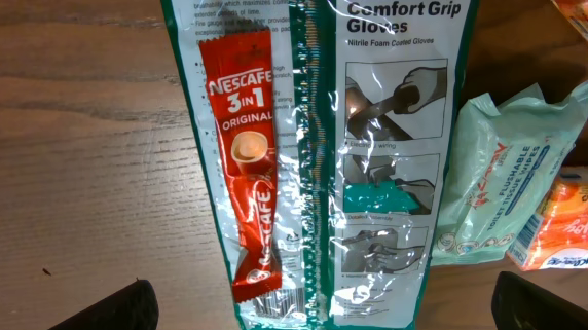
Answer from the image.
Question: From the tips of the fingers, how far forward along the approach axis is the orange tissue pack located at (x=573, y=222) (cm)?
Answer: 11.0 cm.

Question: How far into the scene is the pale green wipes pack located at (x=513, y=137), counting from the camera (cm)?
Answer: 16.6 cm.

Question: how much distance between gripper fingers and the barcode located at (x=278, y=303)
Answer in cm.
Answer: 15.0 cm.

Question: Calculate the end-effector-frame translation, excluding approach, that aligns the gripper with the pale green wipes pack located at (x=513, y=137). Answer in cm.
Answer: 9.8 cm to the right, 2.3 cm up.

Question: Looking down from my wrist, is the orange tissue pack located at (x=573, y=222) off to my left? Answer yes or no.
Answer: No.

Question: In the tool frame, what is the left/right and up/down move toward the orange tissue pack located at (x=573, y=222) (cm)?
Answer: 16.1 cm to the right, 3.8 cm down.

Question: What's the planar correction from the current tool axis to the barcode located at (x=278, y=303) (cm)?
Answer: 2.8 cm to the left, 10.2 cm down.

